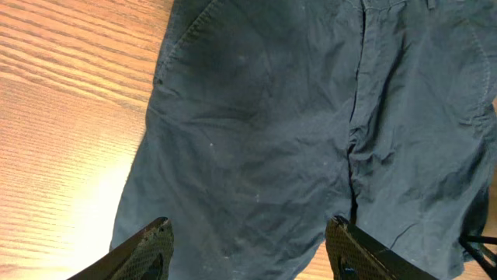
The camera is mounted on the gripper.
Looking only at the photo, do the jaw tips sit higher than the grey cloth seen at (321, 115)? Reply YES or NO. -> NO
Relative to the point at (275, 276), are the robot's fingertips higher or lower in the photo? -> higher
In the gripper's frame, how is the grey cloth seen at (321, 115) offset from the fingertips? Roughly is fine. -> 9 cm right; 4 cm down; 24 cm forward
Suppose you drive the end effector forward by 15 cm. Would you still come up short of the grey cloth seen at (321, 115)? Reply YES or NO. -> YES
